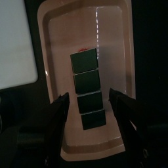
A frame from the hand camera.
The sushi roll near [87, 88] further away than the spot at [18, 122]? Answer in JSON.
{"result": false}
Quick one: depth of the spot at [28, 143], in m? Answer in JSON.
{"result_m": 0.070}
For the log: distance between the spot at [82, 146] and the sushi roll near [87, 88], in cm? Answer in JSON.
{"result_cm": 11.7}
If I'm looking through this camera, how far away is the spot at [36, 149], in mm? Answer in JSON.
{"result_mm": 71}
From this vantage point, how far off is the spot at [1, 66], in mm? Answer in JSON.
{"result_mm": 189}
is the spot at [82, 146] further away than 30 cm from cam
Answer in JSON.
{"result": false}
